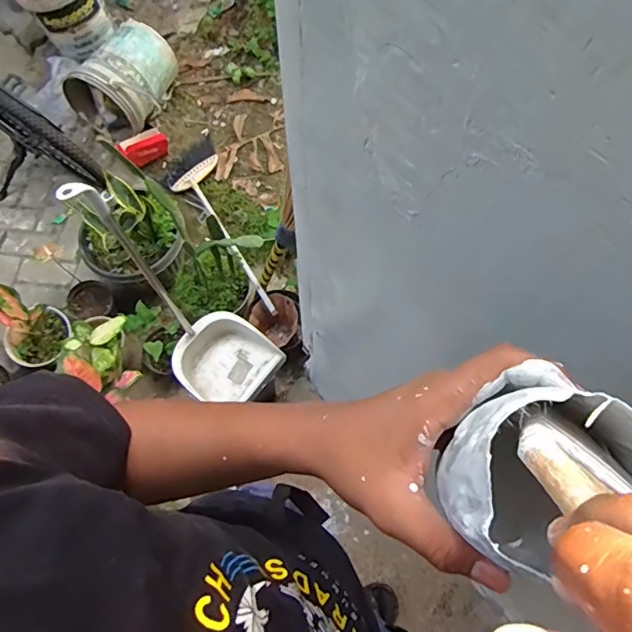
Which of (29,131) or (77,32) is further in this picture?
(77,32)

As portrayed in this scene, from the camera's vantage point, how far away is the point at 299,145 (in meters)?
0.639

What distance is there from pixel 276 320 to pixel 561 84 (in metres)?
1.432

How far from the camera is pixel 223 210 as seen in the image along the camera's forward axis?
77.94 inches

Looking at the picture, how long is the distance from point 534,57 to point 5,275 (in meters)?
2.022

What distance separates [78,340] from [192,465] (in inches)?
52.79

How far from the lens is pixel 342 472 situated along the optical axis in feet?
0.935

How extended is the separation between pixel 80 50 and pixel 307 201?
1.935 metres

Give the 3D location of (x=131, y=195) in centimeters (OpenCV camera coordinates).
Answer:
(-58.0, -38.0, 157.8)

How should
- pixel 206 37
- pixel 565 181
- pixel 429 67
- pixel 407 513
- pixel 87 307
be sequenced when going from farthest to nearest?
pixel 206 37
pixel 87 307
pixel 429 67
pixel 565 181
pixel 407 513

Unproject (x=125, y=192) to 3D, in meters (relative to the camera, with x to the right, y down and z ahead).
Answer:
(-0.596, -0.385, 1.568)

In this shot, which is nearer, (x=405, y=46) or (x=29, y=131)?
(x=405, y=46)

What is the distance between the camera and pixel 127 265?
5.335 feet

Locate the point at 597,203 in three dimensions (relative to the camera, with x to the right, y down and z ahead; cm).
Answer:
(19.7, -7.9, 35.1)

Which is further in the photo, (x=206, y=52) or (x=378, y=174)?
(x=206, y=52)

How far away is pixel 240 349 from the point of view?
59.03 inches

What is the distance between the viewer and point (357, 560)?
142.8cm

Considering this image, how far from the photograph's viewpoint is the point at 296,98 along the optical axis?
56.7 centimetres

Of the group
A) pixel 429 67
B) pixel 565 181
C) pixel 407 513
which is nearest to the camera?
pixel 407 513

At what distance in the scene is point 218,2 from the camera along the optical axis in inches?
89.65

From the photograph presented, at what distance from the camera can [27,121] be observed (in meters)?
1.749

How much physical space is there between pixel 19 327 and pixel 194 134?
1052 millimetres

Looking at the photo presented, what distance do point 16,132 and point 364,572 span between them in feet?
6.111
